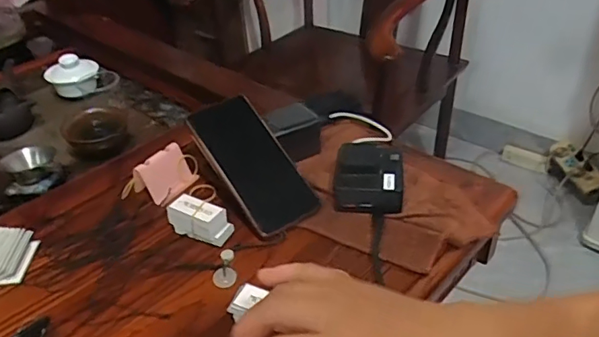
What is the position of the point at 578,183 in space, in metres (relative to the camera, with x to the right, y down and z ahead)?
(0.866, 0.047, 1.569)

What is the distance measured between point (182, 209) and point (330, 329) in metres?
0.29

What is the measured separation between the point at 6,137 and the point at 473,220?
2.423ft

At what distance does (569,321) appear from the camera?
337 millimetres

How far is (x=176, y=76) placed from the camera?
2.884ft

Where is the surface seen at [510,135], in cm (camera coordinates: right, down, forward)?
(74.3, -11.5, 177.9)

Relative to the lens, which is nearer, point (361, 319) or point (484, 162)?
point (361, 319)

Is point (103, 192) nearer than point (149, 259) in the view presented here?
No

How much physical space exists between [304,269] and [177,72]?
2.088 feet

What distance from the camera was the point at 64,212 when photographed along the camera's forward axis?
0.58 meters

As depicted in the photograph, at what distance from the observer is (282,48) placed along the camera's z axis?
1733mm

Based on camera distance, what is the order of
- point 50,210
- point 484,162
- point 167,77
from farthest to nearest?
point 484,162, point 167,77, point 50,210

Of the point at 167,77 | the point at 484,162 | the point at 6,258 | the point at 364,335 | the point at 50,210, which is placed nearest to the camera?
the point at 364,335

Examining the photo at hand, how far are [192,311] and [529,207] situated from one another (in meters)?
1.58

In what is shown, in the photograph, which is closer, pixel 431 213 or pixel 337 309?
pixel 337 309

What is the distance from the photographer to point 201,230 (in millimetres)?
508

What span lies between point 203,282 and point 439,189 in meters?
0.27

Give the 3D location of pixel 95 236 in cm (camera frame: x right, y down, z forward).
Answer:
(-22.2, 7.4, 55.0)

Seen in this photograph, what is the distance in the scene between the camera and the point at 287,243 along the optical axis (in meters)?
0.51

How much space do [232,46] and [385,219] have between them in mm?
1452

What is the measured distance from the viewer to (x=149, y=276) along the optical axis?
49.5cm

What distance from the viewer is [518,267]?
1378 millimetres

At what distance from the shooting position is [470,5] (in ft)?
4.76
